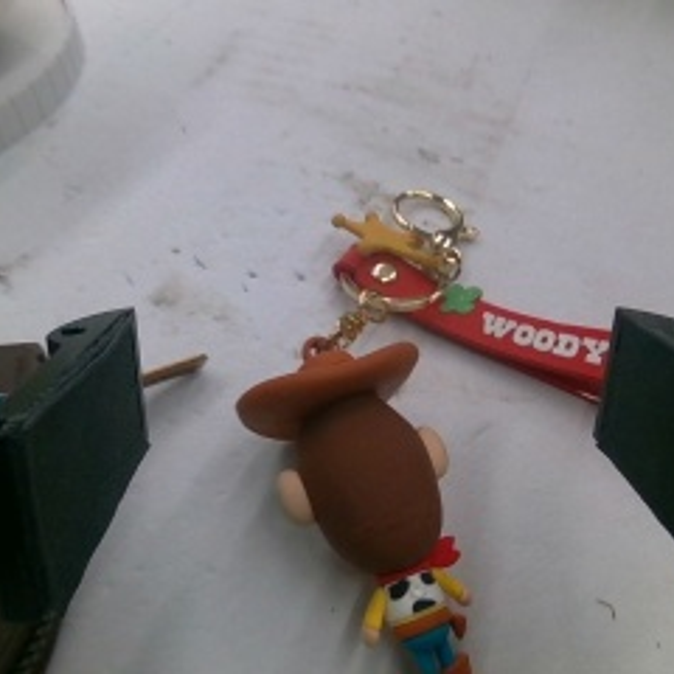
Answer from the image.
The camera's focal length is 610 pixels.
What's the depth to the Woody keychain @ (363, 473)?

4.5 inches

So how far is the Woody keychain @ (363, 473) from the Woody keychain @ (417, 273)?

3.0 inches

